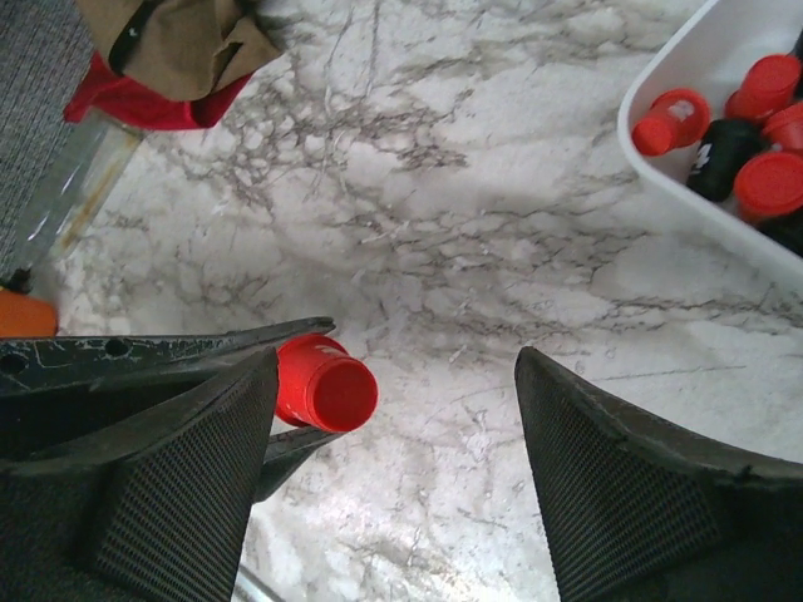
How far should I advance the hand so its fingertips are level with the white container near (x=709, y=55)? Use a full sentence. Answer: In the gripper's forward direction, the gap from the tips to the white container measures 245 mm.
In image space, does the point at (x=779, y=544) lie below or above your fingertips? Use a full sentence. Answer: The point at (x=779, y=544) appears below the fingertips in the camera image.
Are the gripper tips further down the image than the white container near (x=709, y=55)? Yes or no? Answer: Yes.
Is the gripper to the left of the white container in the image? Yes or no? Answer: Yes.
